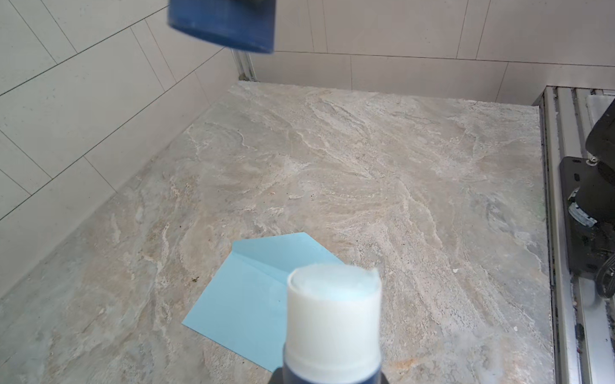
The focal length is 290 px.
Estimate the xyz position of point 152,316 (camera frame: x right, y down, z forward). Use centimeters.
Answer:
(-20.6, 15.6, 38.1)

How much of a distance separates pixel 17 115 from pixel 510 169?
0.77 meters

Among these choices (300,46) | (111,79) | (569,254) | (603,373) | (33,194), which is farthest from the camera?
(300,46)

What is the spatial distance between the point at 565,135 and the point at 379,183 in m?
0.32

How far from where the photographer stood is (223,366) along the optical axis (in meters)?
0.32

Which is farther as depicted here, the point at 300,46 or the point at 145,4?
the point at 300,46

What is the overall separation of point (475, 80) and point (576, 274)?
0.44 meters

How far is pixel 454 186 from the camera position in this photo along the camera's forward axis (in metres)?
0.44

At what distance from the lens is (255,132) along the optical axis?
2.094ft

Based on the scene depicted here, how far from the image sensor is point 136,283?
0.42 meters

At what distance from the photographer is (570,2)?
48.5 cm

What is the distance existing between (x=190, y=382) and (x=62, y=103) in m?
0.48

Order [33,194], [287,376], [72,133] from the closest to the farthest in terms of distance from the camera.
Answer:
[287,376] → [33,194] → [72,133]

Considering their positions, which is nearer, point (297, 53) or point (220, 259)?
point (220, 259)

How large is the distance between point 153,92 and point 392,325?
636 mm

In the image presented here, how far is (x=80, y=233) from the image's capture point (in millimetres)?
517

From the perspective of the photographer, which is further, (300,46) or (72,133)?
(300,46)

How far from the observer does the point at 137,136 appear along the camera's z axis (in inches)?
24.83

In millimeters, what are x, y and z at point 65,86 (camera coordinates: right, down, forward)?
(-400, -162, 515)

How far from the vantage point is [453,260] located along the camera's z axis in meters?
0.36

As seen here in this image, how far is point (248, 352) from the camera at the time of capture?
1.064 feet

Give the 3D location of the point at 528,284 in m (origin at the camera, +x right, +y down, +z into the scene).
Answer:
(0.266, 0.104, 0.318)
